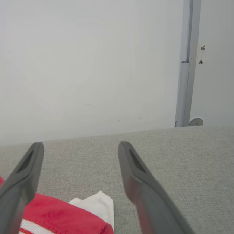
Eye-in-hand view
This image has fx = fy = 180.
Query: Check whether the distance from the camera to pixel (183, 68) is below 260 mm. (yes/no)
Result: No
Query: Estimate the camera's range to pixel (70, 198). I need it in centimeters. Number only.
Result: 26.2
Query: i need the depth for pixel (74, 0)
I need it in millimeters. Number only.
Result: 427
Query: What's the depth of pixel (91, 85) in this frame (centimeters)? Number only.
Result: 52.9
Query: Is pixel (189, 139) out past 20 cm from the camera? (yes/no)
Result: Yes
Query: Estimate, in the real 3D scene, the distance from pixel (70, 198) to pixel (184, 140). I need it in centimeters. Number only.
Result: 24.5
